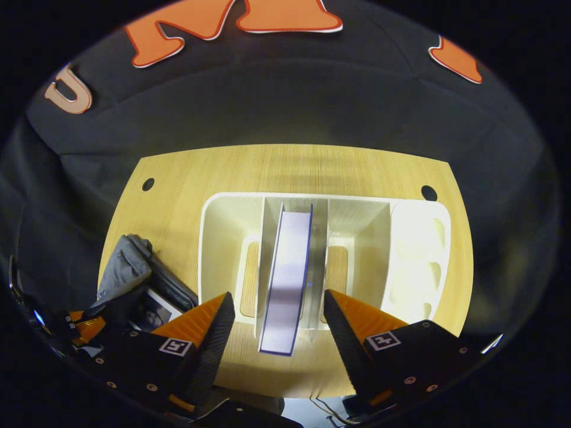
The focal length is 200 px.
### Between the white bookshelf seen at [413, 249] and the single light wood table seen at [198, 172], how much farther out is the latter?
30.5 cm

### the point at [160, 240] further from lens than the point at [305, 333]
yes

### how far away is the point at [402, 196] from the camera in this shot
42.6 cm

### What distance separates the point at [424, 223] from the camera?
22.2 cm

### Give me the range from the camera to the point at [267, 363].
29.3 cm

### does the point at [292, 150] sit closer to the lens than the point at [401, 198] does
no

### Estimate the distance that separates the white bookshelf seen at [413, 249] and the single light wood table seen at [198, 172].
56.9 cm

